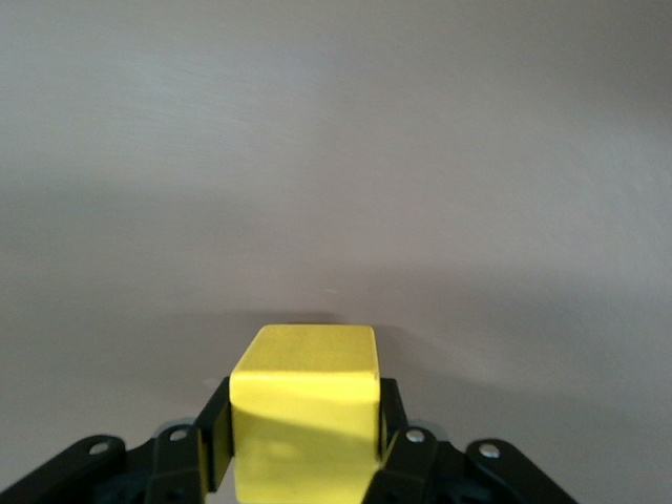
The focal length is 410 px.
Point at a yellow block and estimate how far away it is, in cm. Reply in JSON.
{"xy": [305, 393], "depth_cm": 13.4}
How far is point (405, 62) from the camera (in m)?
0.185
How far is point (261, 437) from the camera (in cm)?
13.6
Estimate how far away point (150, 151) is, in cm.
19.8
